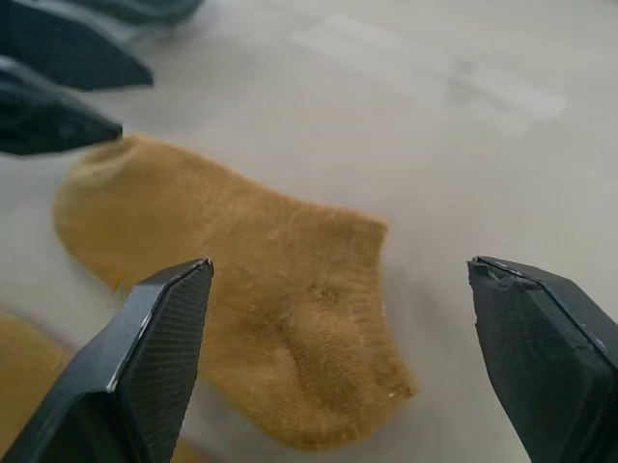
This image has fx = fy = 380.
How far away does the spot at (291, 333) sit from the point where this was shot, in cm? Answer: 12.0 cm
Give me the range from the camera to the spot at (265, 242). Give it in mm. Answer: 145 mm
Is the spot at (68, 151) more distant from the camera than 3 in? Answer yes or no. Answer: yes
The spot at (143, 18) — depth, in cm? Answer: 24.7 cm
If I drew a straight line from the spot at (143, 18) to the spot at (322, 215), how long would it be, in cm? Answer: 19.7 cm
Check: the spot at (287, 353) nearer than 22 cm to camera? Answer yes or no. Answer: yes
